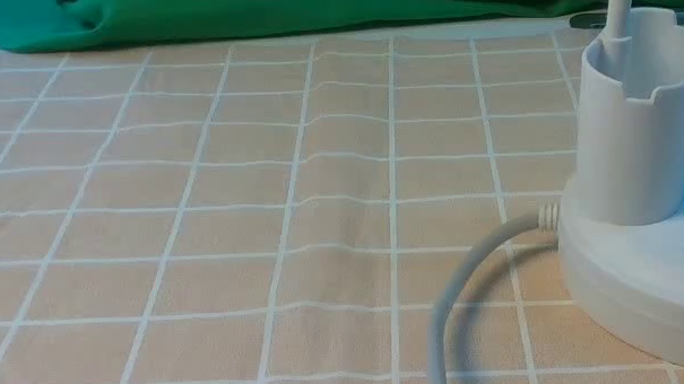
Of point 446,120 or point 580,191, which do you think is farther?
point 446,120

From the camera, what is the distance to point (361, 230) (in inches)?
17.23

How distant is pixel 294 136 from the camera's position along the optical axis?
51.9cm

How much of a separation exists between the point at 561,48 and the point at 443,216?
0.19 meters

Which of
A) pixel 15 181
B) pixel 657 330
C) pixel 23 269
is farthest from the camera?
pixel 15 181

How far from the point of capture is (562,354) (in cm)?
35.8

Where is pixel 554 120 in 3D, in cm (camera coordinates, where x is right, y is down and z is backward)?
(10.8, -3.7, -51.2)

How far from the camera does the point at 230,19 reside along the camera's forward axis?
0.63 meters

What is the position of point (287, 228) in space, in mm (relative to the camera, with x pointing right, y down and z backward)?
(-23, 16, -444)

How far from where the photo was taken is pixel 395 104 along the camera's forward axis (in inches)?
21.31

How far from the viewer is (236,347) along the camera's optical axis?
14.83 inches

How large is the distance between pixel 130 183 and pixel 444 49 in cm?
21.0

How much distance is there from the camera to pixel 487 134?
0.51 metres

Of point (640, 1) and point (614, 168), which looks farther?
point (640, 1)

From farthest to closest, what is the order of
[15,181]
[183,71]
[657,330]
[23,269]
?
1. [183,71]
2. [15,181]
3. [23,269]
4. [657,330]

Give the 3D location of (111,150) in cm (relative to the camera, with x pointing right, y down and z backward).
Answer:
(-11.3, -2.0, -52.0)

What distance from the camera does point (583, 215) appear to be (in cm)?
37.8

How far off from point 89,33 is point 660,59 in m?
0.37

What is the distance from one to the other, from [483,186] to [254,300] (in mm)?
125

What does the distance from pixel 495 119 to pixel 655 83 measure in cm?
14.3

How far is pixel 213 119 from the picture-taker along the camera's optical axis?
54.4cm

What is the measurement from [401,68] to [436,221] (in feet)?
0.54
